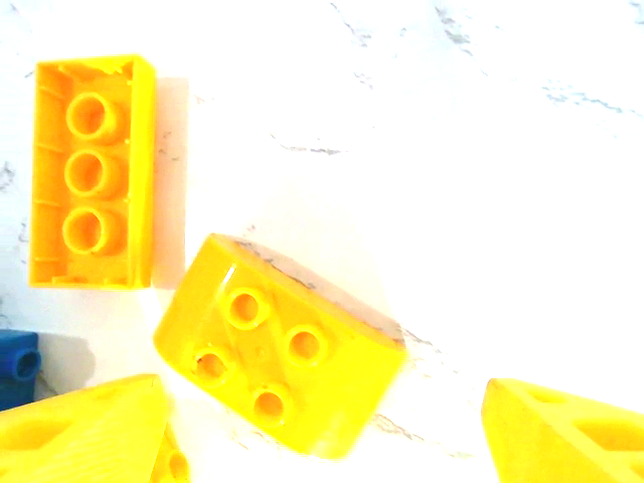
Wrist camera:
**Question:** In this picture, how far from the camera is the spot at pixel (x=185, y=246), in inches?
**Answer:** About 4.6 in.

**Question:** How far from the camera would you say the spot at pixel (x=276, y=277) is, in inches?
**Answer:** About 3.9 in.

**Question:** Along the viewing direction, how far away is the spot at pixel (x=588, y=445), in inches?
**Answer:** About 2.4 in.

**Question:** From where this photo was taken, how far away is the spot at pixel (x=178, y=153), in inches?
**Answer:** About 4.6 in.

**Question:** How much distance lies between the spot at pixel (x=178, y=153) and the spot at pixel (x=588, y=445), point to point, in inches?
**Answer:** About 4.6 in.

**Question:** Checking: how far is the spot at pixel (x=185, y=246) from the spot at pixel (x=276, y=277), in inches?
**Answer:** About 1.4 in.

